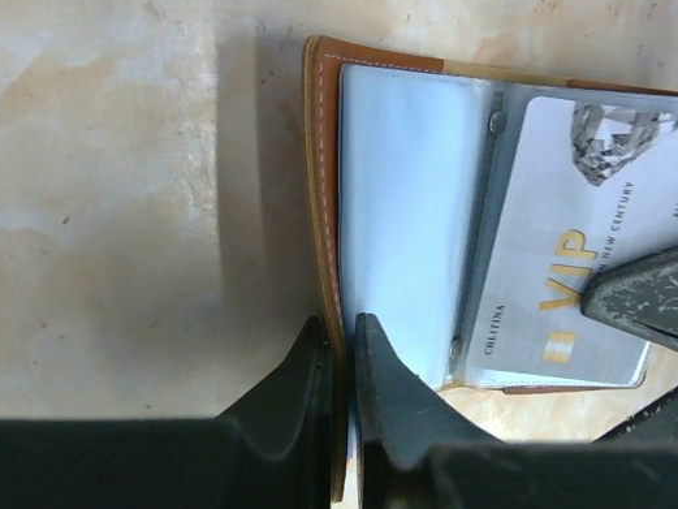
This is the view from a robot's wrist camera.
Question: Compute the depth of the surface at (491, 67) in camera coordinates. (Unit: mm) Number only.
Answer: 163

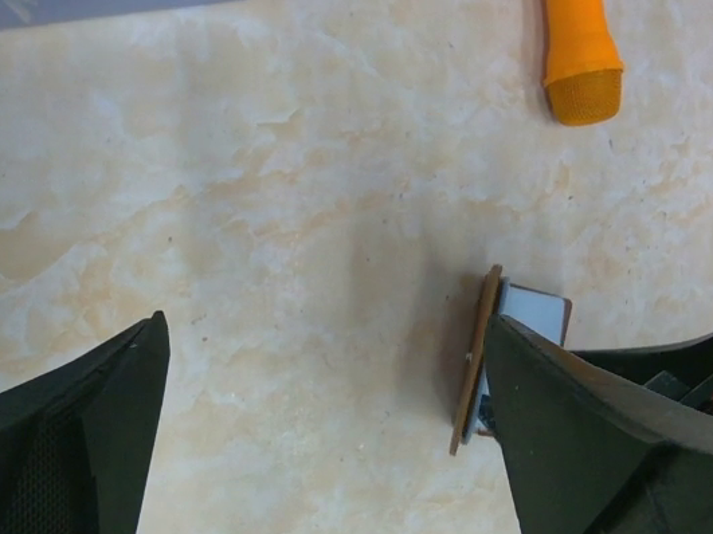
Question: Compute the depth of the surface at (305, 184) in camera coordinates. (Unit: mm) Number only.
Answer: 330

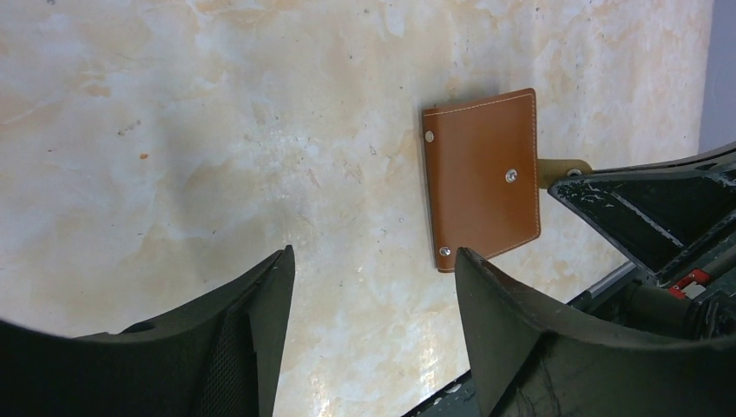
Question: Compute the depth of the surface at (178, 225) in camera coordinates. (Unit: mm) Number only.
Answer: 155

